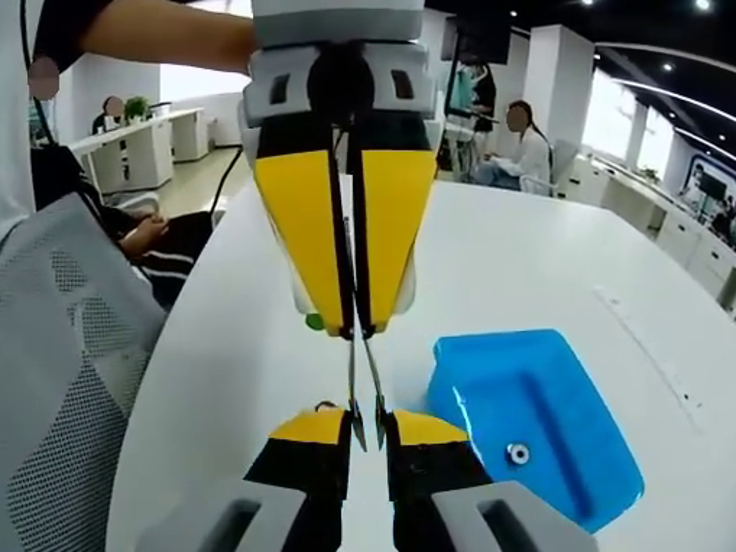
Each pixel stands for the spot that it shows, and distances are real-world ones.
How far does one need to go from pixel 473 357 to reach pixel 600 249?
537 mm

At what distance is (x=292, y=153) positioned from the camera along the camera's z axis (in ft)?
0.29

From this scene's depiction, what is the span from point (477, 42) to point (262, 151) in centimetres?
192.0

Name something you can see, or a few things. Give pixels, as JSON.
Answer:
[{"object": "tweezers", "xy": [375, 380]}]

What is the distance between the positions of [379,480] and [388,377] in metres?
0.09

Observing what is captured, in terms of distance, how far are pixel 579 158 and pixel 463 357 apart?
3.54 metres

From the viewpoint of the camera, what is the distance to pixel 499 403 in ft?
0.73

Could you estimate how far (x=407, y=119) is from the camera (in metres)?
0.10

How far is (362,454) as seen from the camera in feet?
0.60

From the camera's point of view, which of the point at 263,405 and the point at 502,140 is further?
the point at 502,140

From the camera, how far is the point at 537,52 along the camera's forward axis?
2859mm

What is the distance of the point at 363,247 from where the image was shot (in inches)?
3.53

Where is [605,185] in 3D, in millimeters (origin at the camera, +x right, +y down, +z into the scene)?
(2265, -862, 2180)

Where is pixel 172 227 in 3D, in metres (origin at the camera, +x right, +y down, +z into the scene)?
(-0.580, -0.143, 0.768)

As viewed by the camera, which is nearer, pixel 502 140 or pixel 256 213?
pixel 256 213

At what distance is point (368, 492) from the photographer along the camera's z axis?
161 millimetres

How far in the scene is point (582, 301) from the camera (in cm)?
35.8
